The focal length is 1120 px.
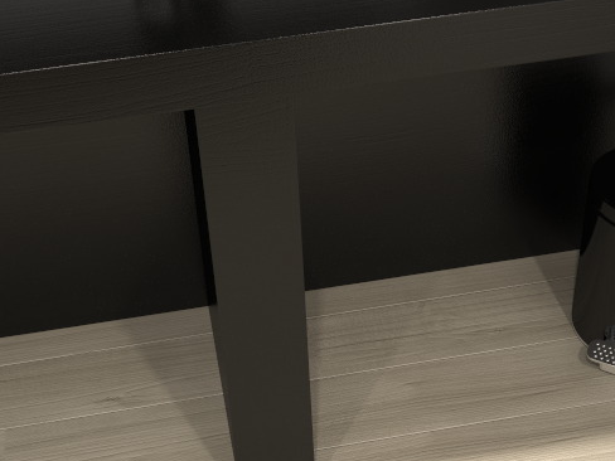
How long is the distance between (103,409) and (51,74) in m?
0.87

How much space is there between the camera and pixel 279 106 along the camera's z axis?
1402 mm

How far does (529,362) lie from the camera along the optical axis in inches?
81.6

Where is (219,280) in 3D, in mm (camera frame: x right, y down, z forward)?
(-123, 69, 1562)

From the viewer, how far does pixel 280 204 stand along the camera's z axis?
150 cm

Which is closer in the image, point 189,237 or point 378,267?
point 189,237

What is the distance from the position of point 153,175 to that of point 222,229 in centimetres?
53

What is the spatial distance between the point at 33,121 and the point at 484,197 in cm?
107

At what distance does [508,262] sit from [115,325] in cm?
80

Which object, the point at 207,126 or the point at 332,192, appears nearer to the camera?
the point at 207,126

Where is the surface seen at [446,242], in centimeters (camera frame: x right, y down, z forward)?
(28, 2, 223)

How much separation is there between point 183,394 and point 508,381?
1.92 feet

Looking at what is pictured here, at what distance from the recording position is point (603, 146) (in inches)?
84.8

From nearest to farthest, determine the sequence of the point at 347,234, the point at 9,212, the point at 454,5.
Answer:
the point at 454,5 < the point at 9,212 < the point at 347,234

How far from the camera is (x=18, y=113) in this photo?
1335 mm

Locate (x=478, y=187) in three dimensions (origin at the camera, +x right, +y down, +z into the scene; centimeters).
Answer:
(33, -8, 216)

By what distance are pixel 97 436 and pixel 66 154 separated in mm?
498

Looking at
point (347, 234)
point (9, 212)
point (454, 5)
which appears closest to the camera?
point (454, 5)

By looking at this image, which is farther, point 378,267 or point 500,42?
point 378,267

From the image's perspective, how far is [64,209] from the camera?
2.01 m

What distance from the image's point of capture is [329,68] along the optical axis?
54.2 inches

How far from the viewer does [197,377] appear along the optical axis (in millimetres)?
2073

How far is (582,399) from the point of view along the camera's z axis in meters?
2.00
